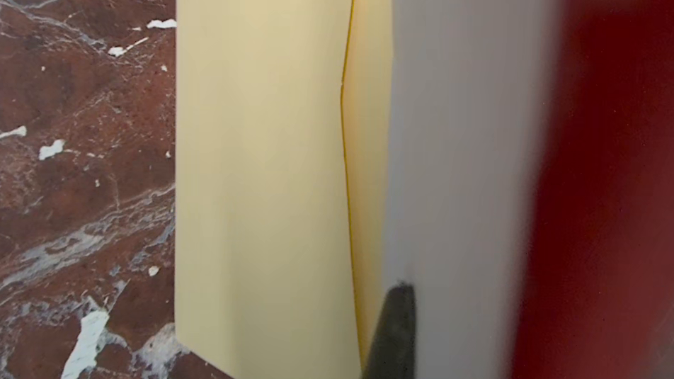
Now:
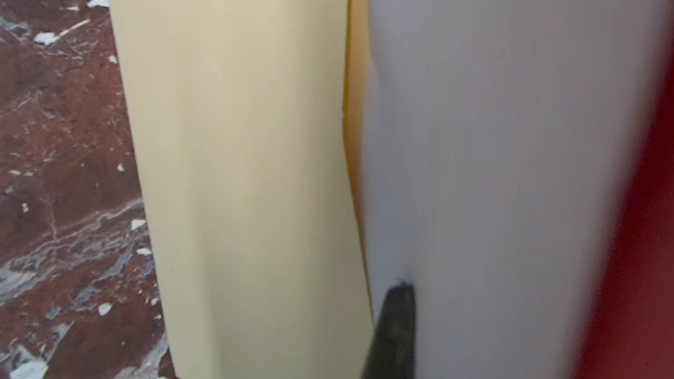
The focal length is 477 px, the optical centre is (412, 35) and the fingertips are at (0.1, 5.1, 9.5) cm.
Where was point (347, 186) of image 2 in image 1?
[343, 177]
